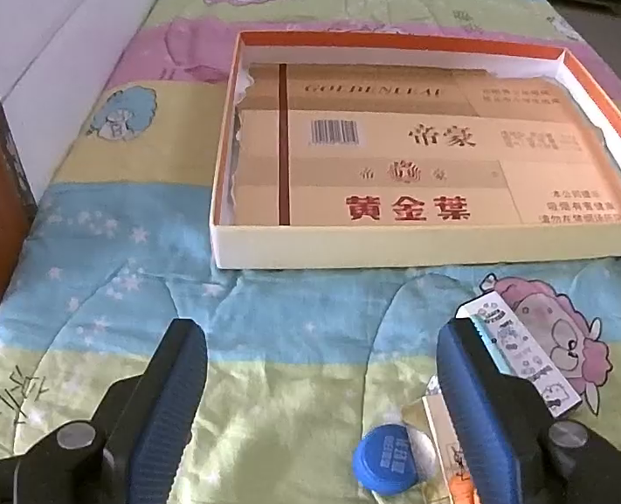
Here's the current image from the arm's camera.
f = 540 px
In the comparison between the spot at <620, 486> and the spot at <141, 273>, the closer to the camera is the spot at <620, 486>.
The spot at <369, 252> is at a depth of 28 centimetres.
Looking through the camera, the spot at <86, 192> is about 32 centimetres away.
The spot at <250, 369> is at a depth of 25 centimetres.
